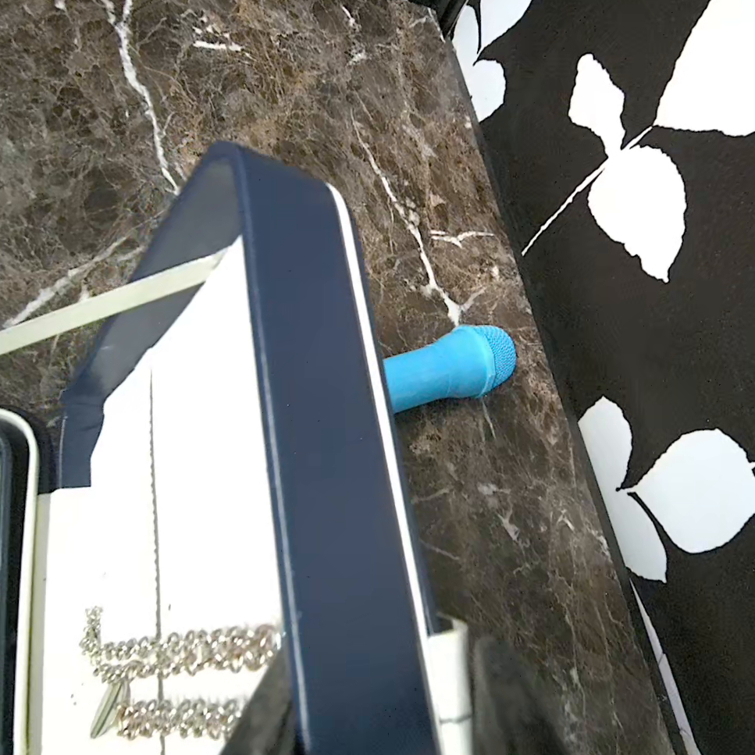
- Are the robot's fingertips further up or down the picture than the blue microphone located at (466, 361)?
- The robot's fingertips are further down in the picture.
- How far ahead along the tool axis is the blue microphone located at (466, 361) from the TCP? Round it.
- Roughly 10 in ahead of the tips.
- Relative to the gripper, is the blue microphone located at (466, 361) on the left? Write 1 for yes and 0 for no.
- 0
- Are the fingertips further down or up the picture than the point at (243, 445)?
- In the picture, the fingertips appear further down.
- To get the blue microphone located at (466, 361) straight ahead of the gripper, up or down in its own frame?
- Move the gripper down.
